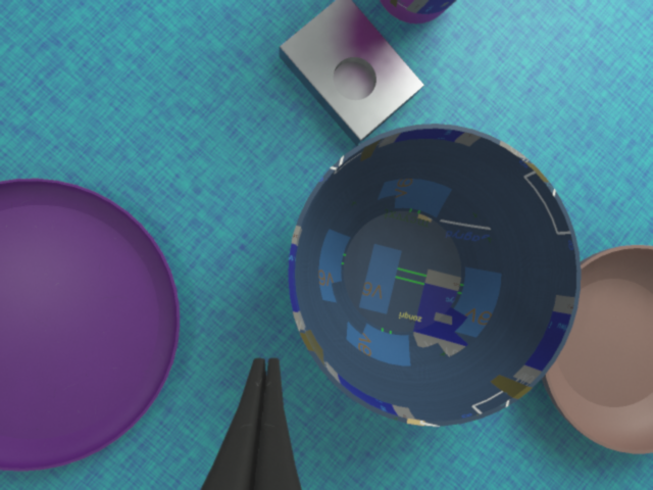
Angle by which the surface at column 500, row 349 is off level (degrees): 64 deg
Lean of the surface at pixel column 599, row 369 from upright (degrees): 90 deg
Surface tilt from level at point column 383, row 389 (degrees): 69 deg
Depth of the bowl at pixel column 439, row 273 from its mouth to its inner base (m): 0.076 metres
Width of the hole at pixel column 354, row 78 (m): 0.029 metres
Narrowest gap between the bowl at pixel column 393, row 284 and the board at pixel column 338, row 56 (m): 0.028 metres
